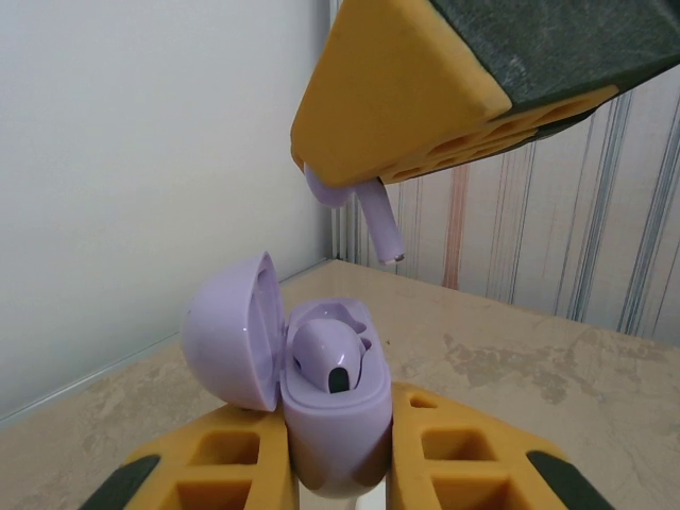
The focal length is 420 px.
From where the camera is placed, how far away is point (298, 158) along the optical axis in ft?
0.302

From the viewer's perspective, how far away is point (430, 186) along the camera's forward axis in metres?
0.794

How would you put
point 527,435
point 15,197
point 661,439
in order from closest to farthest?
point 527,435 → point 661,439 → point 15,197

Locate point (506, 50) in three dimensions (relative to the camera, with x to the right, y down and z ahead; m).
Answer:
(0.027, -0.032, 0.065)

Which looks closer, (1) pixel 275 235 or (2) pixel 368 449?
(2) pixel 368 449

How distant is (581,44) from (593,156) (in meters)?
0.669

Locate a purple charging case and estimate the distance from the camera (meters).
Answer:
(338,420), 0.065 meters

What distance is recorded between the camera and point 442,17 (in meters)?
0.065

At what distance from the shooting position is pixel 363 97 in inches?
2.92

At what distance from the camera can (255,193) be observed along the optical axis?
793 millimetres

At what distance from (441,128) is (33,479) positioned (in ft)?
1.602

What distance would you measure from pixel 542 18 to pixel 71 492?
0.476 m

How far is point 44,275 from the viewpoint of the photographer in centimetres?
53.1

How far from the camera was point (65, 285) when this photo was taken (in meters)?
0.554

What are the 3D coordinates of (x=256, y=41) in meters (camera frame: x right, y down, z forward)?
(-0.137, -0.365, 0.715)

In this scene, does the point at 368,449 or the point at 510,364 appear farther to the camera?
the point at 510,364

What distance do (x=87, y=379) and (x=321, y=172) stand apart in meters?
0.562

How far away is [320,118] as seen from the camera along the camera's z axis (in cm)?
8.1
